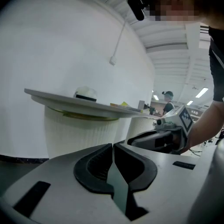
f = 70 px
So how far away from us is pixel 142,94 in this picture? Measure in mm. 1572
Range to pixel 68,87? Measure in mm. 511
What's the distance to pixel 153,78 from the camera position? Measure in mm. 2079
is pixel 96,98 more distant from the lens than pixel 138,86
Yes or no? no
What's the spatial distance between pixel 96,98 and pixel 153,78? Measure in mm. 2456
